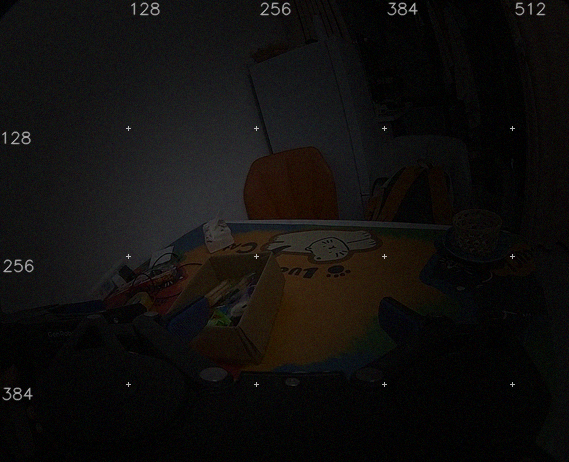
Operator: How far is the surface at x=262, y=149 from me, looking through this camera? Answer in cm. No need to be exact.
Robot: 148 cm
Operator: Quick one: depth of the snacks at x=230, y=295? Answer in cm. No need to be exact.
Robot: 50 cm
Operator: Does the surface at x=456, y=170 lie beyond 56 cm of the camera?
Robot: yes
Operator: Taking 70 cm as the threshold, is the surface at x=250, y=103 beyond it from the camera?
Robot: yes
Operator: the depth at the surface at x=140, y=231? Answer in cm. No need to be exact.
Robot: 93 cm
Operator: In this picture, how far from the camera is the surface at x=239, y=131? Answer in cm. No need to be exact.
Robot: 133 cm
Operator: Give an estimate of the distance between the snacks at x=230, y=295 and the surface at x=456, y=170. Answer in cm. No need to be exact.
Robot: 89 cm
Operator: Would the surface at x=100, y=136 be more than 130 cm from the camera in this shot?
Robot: no
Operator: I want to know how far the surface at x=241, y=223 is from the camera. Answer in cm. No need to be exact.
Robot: 103 cm
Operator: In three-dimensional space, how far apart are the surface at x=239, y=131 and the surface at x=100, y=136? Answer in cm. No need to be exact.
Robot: 74 cm
